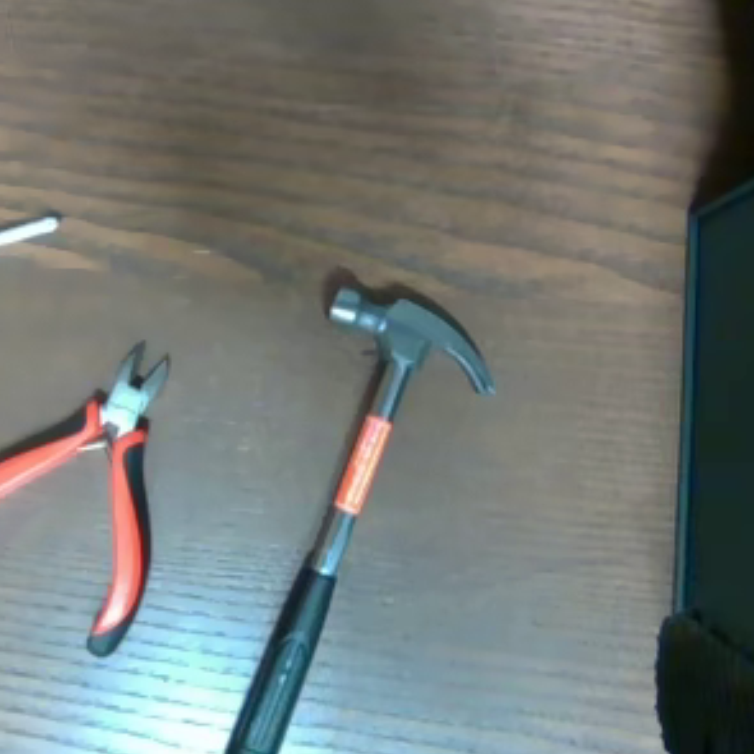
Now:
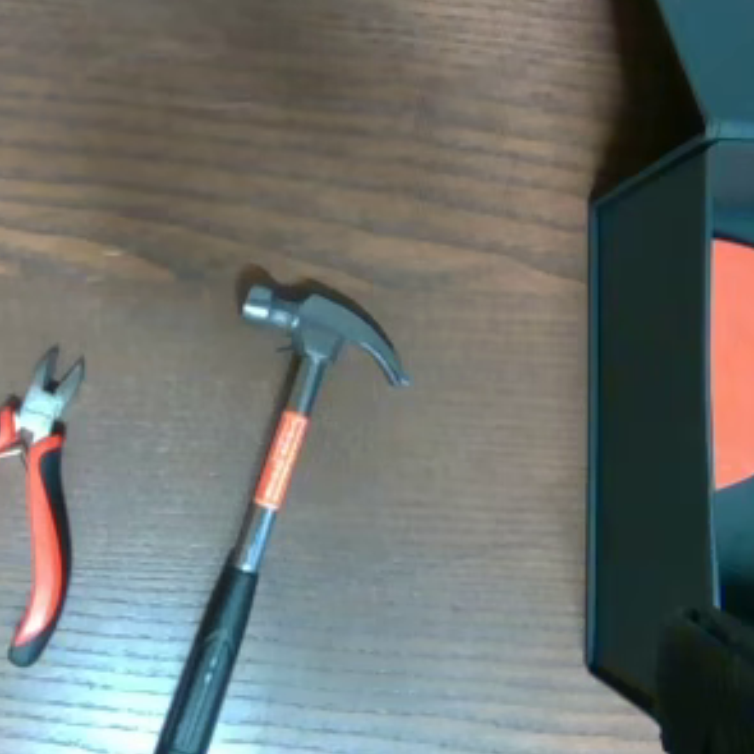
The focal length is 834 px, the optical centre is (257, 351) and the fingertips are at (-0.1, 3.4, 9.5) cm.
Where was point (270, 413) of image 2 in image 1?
[353, 417]
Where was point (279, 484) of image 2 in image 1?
[360, 488]
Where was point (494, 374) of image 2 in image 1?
[583, 385]
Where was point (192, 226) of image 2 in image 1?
[281, 227]
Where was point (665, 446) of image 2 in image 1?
out of view
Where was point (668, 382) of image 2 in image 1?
out of view
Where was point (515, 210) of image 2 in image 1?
[610, 219]
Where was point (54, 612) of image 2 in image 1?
[133, 604]
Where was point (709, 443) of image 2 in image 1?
out of view
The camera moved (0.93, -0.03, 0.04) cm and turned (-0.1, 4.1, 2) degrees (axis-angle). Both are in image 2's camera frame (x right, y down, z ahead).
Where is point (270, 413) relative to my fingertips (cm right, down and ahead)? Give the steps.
Match in image 1: (353, 417)
Lens distortion: small
Corrected for the turn = (353, 417) rotated by (0.1, -4.1, -2) degrees = (295, 413)
Shift in x = 295 - 270 = 25 px
Pixels from centre = 295 - 257 = 38 px
Depth = (focal length · move right - pixels from centre · move ahead) / shift = (834 · 0.93 - 38 · 0.04) / 25 = (775.62 - 1.52) / 25 = 774.1 / 25 = 31.0 cm
Right of the camera = (x - centre x) · depth / focal length = (270 - 257) · 31.0 / 834 = 0.5 cm
Down from the camera = (y - centre y) · depth / focal length = (413 - 351) · 31.0 / 834 = 2.3 cm
From the fingertips = (right, down, depth) - fingertips = (0.5, 2.3, 31.0) - (-0.1, 3.4, 9.5) = (0.6, -1.1, 21.5) cm
Would closing now pinch that exact spot? no
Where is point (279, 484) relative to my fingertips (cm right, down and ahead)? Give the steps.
Match in image 1: (360, 488)
Lens distortion: small
Corrected for the turn = (360, 488) rotated by (0.1, -4.1, -2) degrees = (304, 483)
Shift in x = 304 - 279 = 25 px
Pixels from centre = 304 - 257 = 47 px
Depth = (focal length · move right - pixels from centre · move ahead) / shift = (834 · 0.93 - 47 · 0.04) / 25 = (775.62 - 1.88) / 25 = 773.74 / 25 = 30.9 cm
Right of the camera = (x - centre x) · depth / focal length = (279 - 257) · 30.9 / 834 = 0.8 cm
Down from the camera = (y - centre y) · depth / focal length = (484 - 351) · 30.9 / 834 = 4.9 cm
From the fingertips = (right, down, depth) - fingertips = (0.8, 4.9, 30.9) - (-0.1, 3.4, 9.5) = (0.9, 1.5, 21.4) cm
Would closing now pinch that exact spot? no
